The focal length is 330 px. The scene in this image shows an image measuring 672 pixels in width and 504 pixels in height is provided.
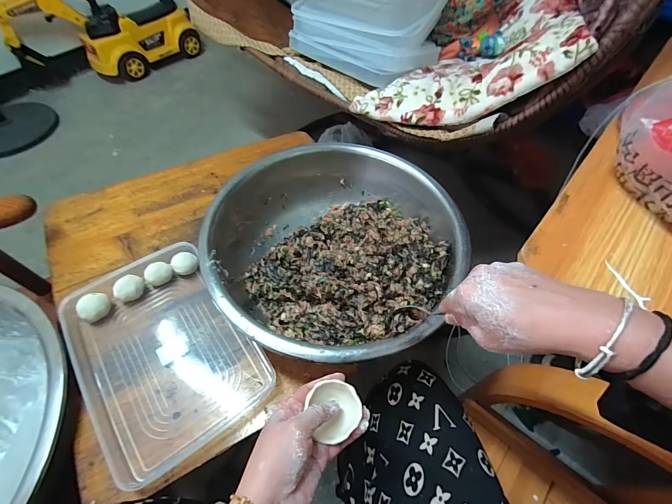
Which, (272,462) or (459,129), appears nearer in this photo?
(272,462)

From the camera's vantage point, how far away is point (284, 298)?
48.5 cm

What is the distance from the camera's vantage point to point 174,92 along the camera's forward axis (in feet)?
5.51

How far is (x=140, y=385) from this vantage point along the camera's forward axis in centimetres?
47.5

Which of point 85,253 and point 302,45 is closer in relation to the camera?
point 85,253

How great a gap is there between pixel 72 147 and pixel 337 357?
156.8 centimetres

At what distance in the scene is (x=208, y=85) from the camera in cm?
171.9

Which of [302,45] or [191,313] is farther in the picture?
[302,45]

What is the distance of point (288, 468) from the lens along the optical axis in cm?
27.9

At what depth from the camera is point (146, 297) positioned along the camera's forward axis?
0.54m

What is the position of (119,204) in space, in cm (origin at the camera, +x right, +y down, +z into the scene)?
(-42.5, -9.4, 65.0)

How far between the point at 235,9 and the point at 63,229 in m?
0.83

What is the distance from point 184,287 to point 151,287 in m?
0.05

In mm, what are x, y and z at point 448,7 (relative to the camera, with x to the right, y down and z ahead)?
(300, -651, 885)

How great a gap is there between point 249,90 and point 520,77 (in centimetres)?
148.3

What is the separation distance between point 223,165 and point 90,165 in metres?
0.98

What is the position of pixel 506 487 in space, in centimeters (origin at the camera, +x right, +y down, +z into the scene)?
(27.4, 37.8, 53.2)

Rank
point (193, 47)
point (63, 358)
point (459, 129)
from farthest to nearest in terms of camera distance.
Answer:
point (193, 47), point (459, 129), point (63, 358)

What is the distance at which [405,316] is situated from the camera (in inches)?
16.21

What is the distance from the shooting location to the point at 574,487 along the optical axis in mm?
534

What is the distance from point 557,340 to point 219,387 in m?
0.43

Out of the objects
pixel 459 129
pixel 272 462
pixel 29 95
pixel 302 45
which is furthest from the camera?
pixel 29 95

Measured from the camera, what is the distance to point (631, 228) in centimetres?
43.2
